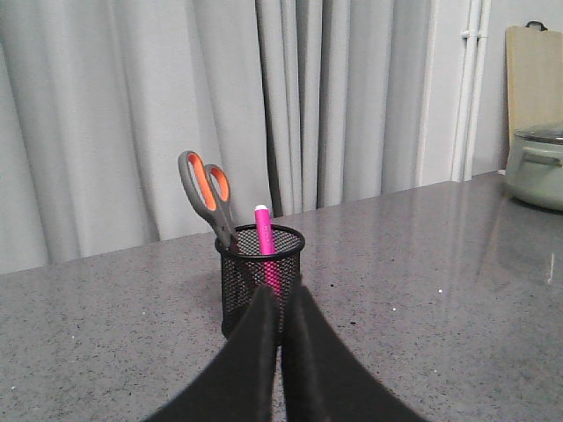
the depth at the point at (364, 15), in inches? About 33.2 in from the camera.
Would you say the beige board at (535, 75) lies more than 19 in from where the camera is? yes
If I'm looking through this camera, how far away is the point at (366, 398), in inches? 2.6 in, roughly.
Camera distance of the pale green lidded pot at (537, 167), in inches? 32.3 in.
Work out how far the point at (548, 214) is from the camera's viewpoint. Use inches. 31.9 in or so.
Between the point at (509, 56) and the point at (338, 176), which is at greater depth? It's the point at (509, 56).
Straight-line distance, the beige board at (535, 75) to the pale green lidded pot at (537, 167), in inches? Best guess: 18.7 in.
